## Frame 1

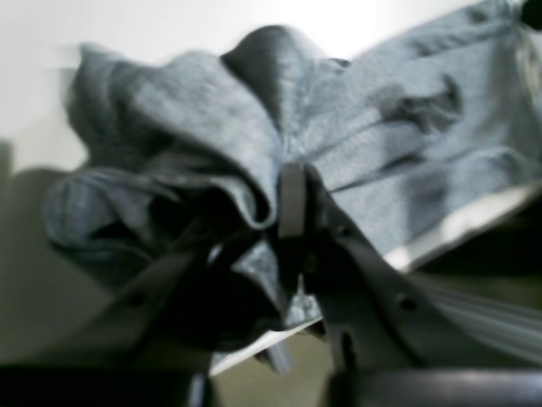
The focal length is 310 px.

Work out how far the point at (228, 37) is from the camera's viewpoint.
23.3 centimetres

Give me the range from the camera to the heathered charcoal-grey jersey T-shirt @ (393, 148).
29.7 centimetres

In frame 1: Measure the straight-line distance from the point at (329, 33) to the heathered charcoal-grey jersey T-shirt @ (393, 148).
12.1 centimetres

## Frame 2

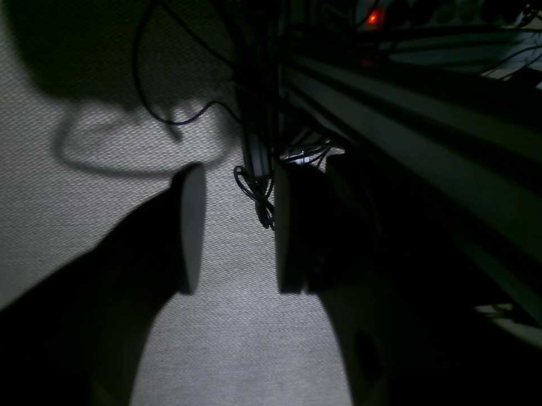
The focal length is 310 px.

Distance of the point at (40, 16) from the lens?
48.2 centimetres

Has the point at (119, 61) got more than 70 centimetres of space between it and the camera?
no

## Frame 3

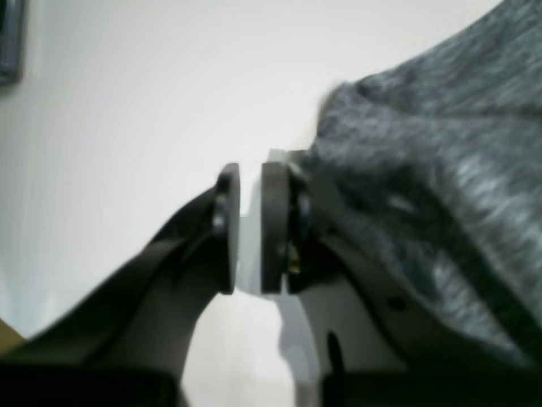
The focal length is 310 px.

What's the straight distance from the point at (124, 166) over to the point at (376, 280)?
20.8 centimetres

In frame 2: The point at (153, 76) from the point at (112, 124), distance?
12.1 centimetres

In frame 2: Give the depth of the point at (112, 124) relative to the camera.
56.6 centimetres

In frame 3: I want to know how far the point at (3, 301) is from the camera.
32.4 centimetres

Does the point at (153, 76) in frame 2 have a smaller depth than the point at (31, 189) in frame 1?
no

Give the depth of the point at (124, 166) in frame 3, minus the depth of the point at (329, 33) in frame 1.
-4.9 centimetres

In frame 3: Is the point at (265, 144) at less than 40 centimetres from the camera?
yes

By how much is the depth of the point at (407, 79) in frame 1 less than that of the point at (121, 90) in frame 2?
24.1 centimetres

